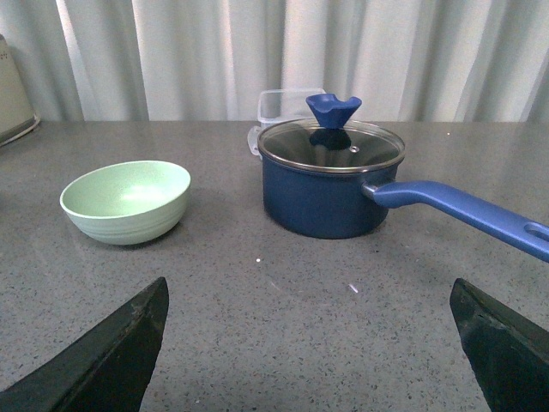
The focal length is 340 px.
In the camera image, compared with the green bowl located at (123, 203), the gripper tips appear lower.
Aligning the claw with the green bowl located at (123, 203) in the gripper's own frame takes 0.200 meters left and 0.138 meters down.
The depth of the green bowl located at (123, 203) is 0.429 meters.
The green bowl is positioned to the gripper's left.
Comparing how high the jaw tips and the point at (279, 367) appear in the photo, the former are higher.
